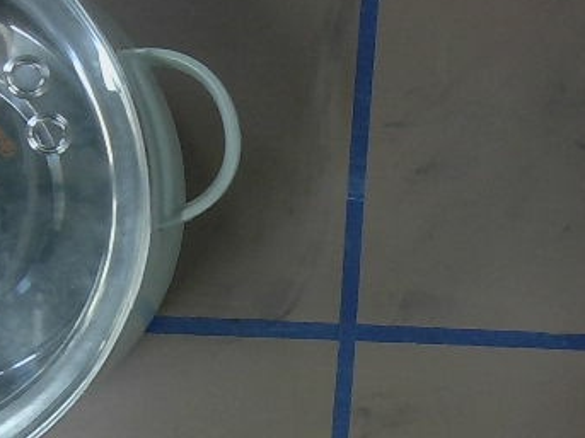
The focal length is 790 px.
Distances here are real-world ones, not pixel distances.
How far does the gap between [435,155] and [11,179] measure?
0.22m

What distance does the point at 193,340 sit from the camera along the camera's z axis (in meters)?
0.44

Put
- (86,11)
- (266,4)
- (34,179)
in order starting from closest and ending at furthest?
(86,11) → (34,179) → (266,4)

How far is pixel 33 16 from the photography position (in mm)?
315

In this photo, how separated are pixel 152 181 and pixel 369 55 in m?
0.17

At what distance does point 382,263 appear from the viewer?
0.44m

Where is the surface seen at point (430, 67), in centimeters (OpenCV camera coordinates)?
(7.7, -8.4, 44.0)

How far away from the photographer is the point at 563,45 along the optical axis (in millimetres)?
443

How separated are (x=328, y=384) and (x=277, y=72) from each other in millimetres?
177

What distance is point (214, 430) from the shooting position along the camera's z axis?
443 millimetres

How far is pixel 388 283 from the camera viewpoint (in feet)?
1.46

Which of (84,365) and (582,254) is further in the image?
(582,254)

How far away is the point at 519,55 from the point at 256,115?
151mm

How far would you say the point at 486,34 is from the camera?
17.35 inches

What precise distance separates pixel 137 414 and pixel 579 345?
25.7cm

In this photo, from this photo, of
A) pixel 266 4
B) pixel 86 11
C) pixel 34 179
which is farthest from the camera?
pixel 266 4

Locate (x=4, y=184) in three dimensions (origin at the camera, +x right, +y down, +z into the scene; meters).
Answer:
(-0.133, -0.016, 0.368)

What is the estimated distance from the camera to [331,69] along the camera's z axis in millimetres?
437

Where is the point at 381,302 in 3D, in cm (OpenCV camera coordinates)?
(5.0, 4.8, 44.5)

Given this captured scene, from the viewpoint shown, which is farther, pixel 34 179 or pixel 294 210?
pixel 294 210

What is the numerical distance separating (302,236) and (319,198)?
0.02 meters

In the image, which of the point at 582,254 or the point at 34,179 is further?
the point at 582,254

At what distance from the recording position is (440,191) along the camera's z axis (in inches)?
17.47
